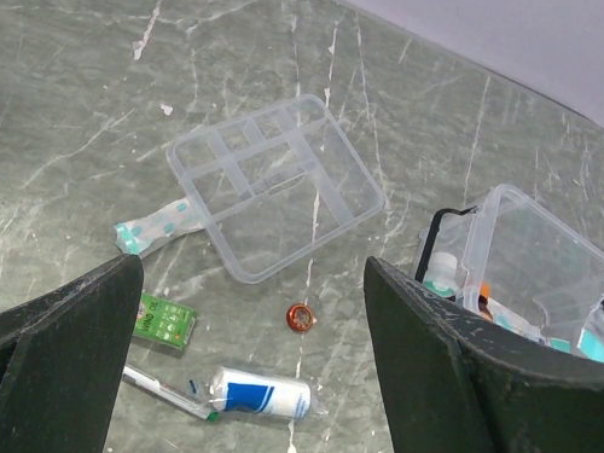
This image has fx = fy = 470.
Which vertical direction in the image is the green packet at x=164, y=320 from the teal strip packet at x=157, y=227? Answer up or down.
down
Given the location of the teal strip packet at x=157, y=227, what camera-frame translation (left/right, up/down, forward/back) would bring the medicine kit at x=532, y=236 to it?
left 0.376 meters / up 0.012 meters / back 0.080 meters
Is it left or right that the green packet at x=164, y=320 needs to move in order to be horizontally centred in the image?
right
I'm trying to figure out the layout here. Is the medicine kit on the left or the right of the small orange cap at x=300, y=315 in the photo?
right
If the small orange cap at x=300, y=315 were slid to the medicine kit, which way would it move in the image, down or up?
up
